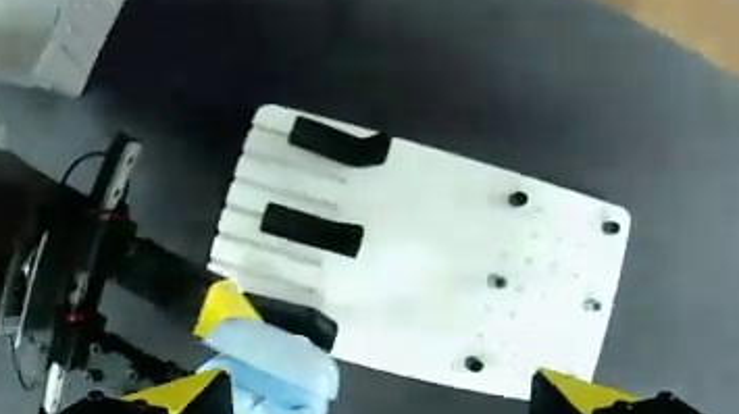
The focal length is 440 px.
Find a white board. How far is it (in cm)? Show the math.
Pixel: (469, 290)
Edges: (385, 370), (448, 155)
Apparent size = √((448 − 385)² + (370 − 155)²) = 224 px
True size ≈ 15.8 cm
Distance from the camera = focal length × true size ÷ apparent size = 440 × 15.8 ÷ 224 = 31.0 cm
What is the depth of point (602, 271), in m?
0.310
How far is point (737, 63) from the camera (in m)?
1.188
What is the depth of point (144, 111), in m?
0.308
